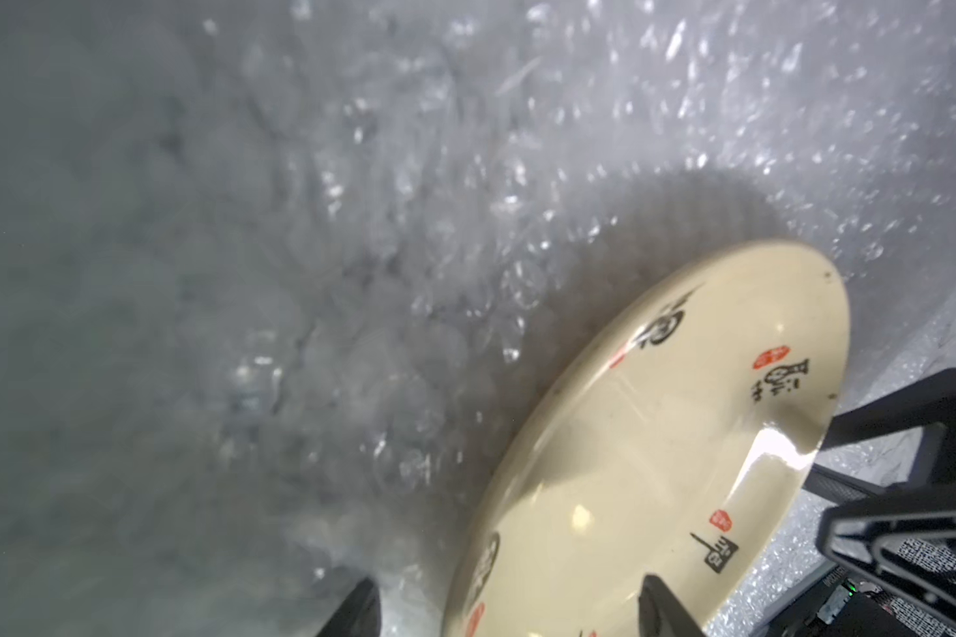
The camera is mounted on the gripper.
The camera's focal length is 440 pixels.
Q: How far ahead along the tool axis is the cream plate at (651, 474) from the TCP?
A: Still 3.9 centimeters.
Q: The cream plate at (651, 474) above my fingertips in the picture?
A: Yes.
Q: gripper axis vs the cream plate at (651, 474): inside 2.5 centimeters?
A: No.
